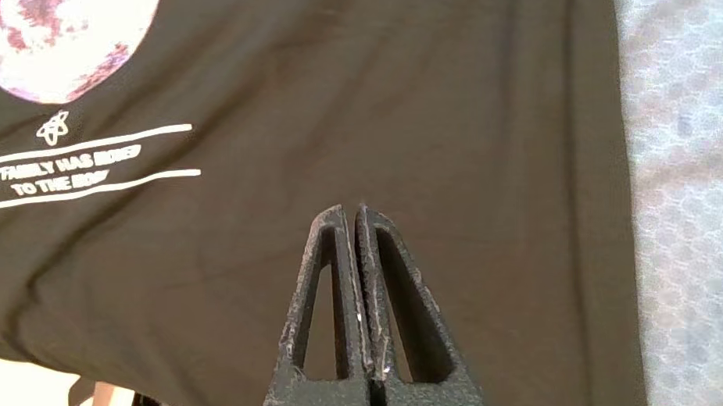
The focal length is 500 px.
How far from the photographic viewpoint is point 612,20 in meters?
0.19

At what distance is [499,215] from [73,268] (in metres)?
0.22

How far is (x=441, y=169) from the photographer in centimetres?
21.2

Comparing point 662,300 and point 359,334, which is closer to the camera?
point 359,334

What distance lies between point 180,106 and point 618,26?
0.607 ft

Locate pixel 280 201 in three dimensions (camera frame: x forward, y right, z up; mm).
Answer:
(229, -38, 1)

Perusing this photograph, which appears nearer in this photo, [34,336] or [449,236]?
[449,236]

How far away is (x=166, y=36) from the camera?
0.755 ft

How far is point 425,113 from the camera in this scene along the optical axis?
211mm

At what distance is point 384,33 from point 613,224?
117mm

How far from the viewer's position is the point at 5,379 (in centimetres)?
105.7

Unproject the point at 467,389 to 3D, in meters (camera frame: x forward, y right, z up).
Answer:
(0.077, 0.016, -0.028)

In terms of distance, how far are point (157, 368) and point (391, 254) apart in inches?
8.32

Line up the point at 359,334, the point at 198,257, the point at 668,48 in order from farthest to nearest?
the point at 198,257
the point at 668,48
the point at 359,334

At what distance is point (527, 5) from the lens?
198mm

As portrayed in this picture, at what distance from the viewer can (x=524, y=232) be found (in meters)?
0.21

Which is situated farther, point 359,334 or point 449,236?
point 449,236

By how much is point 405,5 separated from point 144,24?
12.4 cm

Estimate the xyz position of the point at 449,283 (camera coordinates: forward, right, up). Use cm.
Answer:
(21.6, 3.7, -3.4)

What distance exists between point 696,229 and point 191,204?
212 millimetres

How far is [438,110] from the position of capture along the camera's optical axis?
0.21 metres

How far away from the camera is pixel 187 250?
24.3cm

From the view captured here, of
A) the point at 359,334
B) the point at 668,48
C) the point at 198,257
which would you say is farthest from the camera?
the point at 198,257
